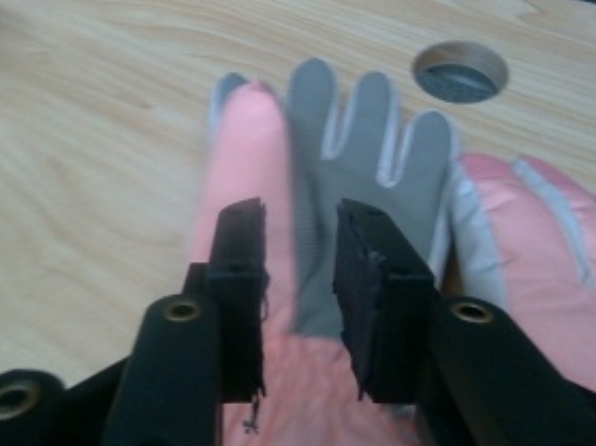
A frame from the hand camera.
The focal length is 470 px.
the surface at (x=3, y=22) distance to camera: 0.318 meters
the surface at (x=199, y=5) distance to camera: 0.311 meters
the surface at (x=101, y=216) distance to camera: 0.225 meters
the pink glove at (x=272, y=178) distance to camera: 0.166 meters
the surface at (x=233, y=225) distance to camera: 0.092 meters
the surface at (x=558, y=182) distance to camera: 0.180 meters
